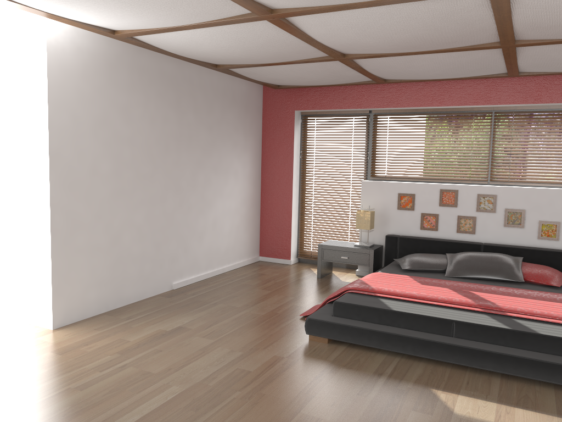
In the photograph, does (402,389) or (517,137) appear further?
(517,137)

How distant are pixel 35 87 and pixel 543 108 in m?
5.05

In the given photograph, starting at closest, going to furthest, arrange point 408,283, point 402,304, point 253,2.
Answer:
1. point 253,2
2. point 402,304
3. point 408,283

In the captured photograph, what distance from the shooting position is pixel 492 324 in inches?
135

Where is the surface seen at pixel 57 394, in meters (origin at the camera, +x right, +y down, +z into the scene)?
(-1.32, 1.09, 2.89)

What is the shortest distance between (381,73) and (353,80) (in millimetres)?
577

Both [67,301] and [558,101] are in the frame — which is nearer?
[67,301]

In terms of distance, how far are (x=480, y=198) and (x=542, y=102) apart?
46.8 inches

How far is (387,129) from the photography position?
6.24 m

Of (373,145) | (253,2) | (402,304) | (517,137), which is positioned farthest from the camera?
(373,145)

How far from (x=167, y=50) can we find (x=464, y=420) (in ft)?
12.0

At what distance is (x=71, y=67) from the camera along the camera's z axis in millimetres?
3952

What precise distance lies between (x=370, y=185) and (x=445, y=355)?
2.98 m

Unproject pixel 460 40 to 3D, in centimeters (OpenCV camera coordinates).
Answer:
(135, -128, 367)

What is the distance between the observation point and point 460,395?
3000 millimetres

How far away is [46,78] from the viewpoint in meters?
3.76

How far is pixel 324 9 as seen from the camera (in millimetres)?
3043

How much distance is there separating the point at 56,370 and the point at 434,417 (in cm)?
240

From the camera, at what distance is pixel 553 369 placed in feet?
10.1

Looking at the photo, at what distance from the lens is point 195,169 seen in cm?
551

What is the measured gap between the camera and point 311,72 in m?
5.06

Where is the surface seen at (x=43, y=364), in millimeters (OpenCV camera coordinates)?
(-1612, 1038, 3304)
